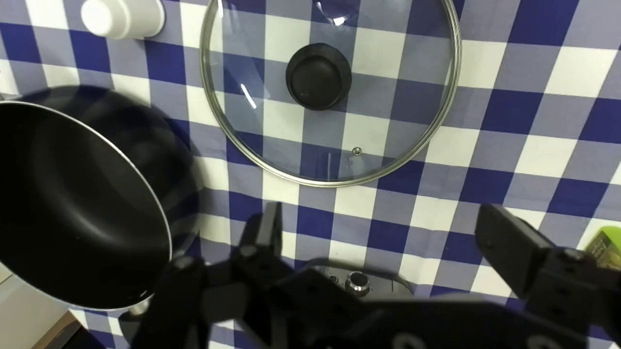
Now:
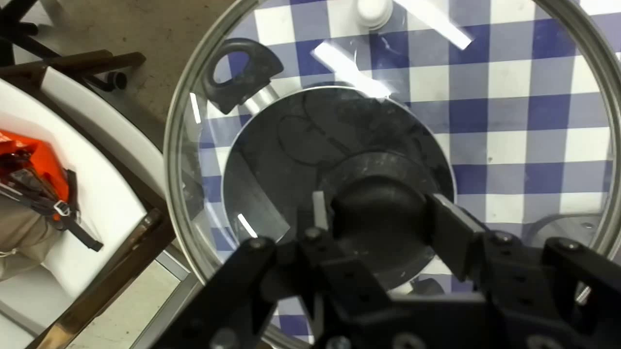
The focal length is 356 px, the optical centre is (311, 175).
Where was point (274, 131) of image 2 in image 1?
out of view
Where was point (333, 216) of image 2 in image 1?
moved
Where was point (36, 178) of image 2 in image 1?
out of view
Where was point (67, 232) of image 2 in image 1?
out of view
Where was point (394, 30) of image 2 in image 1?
[163, 38]
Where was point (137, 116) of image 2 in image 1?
hidden
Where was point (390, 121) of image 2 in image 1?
moved
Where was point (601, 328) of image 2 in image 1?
on the gripper
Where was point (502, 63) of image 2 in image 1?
[271, 101]
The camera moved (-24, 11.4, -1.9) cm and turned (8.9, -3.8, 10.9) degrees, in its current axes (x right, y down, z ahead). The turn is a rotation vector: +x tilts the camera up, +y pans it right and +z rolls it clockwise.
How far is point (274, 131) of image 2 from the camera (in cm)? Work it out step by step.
In image 1: out of view, so can't triangulate
Estimated depth ≈ 21.0 cm
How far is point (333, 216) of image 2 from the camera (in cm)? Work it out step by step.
In image 1: it moved, so can't triangulate
Estimated depth ≈ 16.1 cm
